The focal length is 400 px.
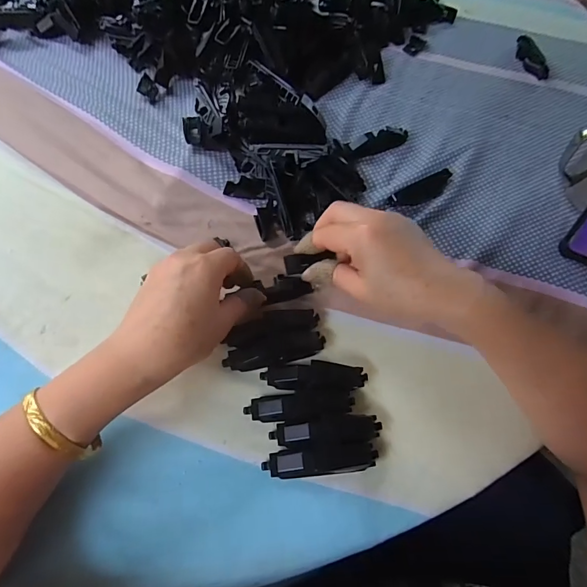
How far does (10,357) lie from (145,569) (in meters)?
0.184

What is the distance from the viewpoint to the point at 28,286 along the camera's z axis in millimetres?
334

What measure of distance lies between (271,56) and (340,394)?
14.84 inches

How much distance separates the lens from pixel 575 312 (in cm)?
35.5

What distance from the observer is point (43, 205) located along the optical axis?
0.370 m

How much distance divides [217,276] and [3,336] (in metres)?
0.186

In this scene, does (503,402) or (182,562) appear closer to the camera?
(182,562)

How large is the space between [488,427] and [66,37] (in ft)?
2.059

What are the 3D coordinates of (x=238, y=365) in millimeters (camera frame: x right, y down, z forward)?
(-43, 56, 311)

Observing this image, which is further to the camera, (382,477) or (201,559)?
(382,477)

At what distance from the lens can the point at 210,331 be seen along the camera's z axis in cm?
26.8

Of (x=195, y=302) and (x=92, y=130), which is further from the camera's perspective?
(x=92, y=130)

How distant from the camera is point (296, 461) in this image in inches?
10.97

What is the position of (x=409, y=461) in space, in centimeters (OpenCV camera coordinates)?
(8.7, 12.6, 30.0)

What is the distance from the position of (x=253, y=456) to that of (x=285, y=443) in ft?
0.082

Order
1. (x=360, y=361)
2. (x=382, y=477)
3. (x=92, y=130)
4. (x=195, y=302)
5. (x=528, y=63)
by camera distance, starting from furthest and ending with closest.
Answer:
(x=528, y=63) → (x=92, y=130) → (x=360, y=361) → (x=382, y=477) → (x=195, y=302)

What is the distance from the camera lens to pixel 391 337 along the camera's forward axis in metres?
0.326

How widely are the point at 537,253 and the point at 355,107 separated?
259 mm

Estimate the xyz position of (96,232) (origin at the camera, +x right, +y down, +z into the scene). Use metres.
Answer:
(-0.177, -0.055, 0.359)

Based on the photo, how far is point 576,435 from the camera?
11.71 inches

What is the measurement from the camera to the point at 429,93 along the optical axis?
49.1 cm

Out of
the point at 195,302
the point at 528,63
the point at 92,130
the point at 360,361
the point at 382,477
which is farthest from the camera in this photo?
the point at 528,63

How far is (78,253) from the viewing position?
35.0 cm
